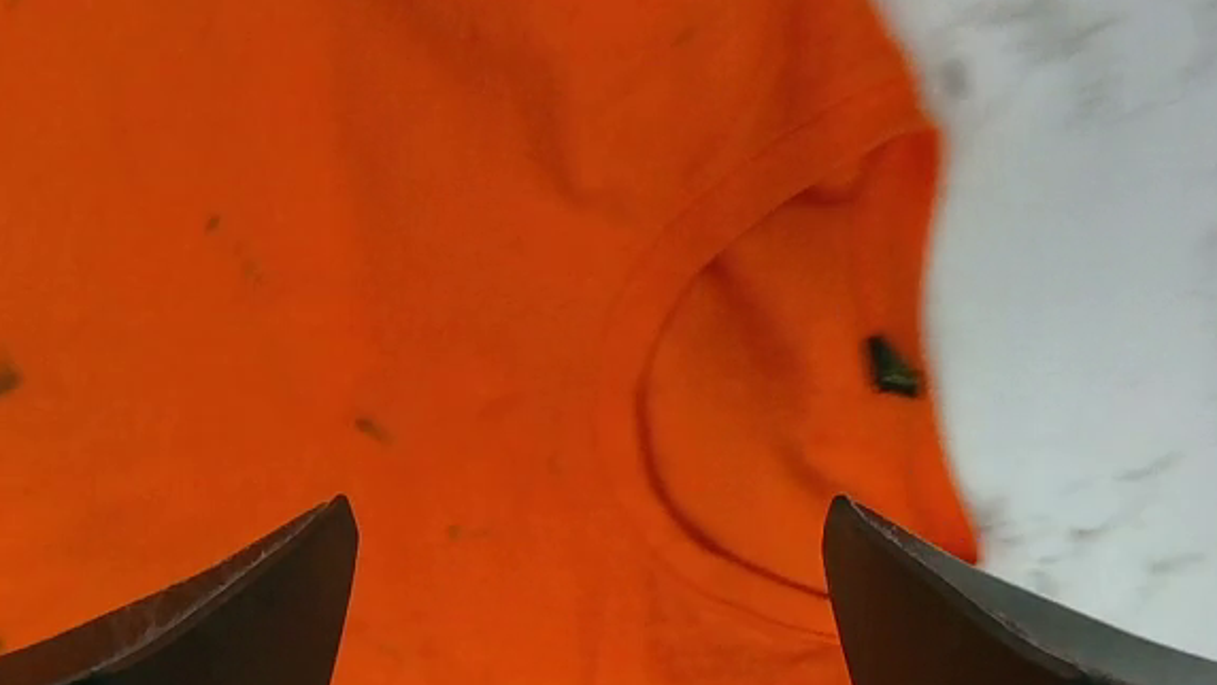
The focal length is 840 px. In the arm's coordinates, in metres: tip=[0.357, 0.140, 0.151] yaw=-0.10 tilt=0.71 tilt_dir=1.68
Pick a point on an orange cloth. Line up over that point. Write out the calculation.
Orange cloth: at (490, 215)
Spot straight below the gripper: (662, 402)
Gap right in the picture ≈ -0.056 m
Gap up in the picture ≈ 0.062 m
Picture right, in the arm's axes = (cos(yaw), sin(yaw)) = (cos(-0.10), sin(-0.10)) = (0.995, -0.100)
Picture up, in the arm's axes = (-sin(yaw), cos(yaw)) = (0.100, 0.995)
Move = gap right × picture right + gap up × picture up = -0.056 × (0.995, -0.100) + 0.062 × (0.100, 0.995) = (-0.050, 0.067) m
New position = tip + move = (0.357, 0.140) + (-0.050, 0.067) = (0.307, 0.207) m
Distance to move = √((-0.050)² + 0.067²) = 0.084 m
Lined up before the move (within 0.02 m)? 0.084 ≥ 0.02, so no
